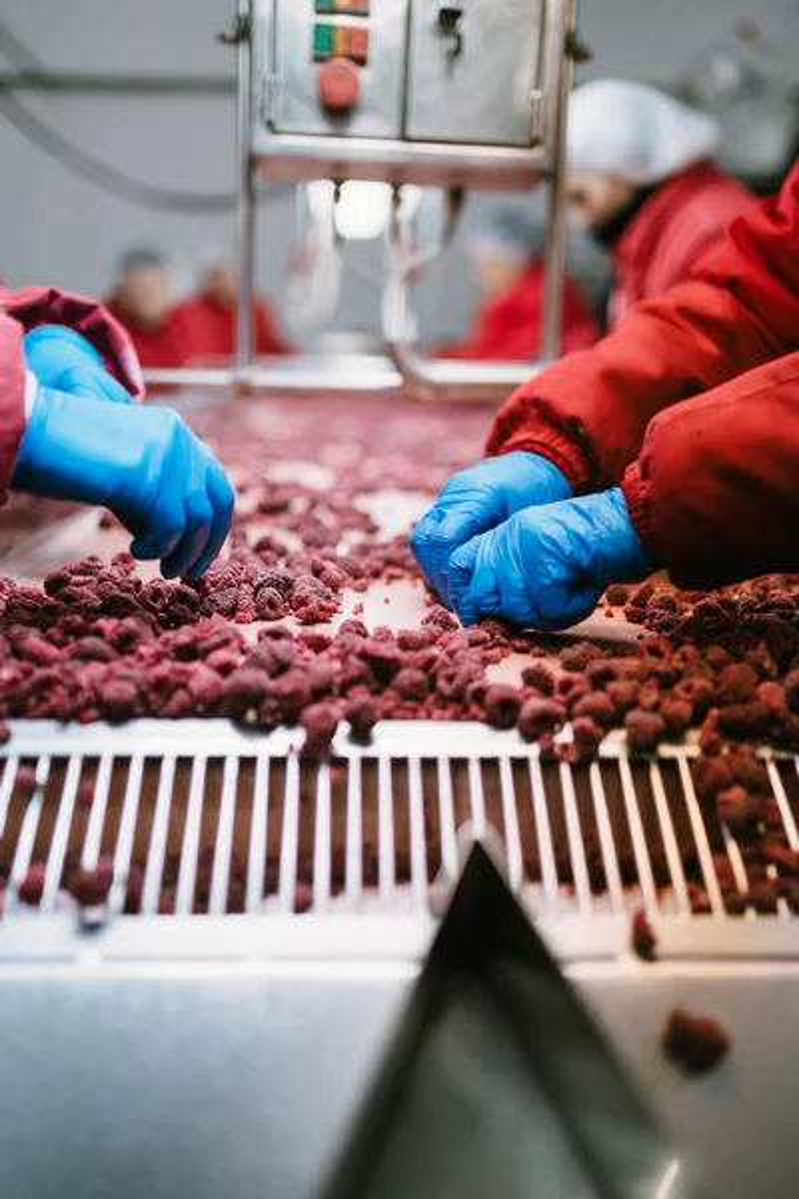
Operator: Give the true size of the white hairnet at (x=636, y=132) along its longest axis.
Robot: Roughly 0.24 meters.
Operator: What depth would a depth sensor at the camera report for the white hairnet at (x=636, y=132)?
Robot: Roughly 2.57 meters.
